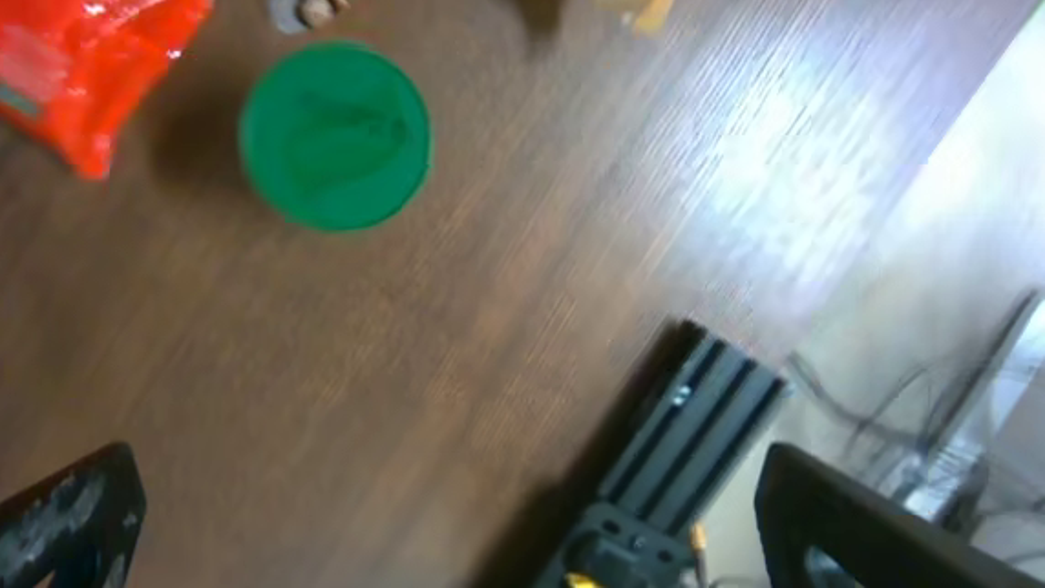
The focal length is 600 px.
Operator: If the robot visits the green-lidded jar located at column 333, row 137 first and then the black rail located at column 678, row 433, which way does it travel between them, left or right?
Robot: right
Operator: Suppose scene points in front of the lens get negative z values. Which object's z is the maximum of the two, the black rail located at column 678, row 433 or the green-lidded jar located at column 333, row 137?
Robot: the green-lidded jar
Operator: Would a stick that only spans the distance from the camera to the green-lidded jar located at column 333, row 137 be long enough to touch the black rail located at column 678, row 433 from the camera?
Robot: no
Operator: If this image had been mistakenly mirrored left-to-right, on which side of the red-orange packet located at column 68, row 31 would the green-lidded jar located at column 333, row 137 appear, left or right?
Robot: left
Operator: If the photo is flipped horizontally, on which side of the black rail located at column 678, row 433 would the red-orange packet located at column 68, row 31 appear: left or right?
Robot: right
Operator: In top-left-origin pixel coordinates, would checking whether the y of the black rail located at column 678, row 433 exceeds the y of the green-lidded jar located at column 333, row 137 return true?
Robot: yes
